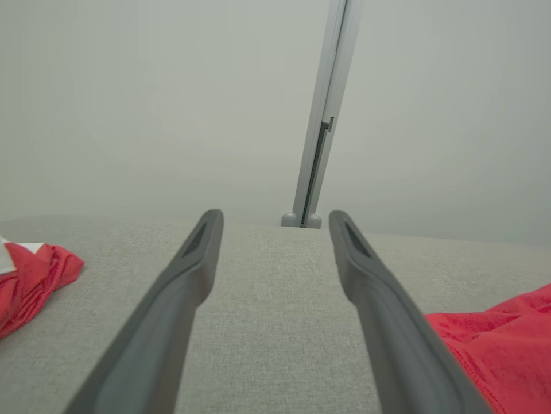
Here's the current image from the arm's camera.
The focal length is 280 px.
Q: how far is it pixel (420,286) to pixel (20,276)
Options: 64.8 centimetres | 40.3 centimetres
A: 40.3 centimetres
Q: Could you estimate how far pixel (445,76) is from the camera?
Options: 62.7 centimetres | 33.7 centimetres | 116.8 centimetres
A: 62.7 centimetres
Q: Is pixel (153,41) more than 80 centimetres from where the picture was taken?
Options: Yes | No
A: No
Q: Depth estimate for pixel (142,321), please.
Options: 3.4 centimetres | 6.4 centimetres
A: 6.4 centimetres
